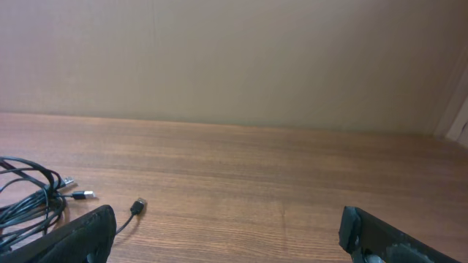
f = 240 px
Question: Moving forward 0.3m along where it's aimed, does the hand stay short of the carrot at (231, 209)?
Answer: No carrot in view, so I can't say.

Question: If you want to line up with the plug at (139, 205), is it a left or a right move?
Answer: Left.

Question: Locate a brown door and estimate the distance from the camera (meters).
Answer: I can't spot any brown door.

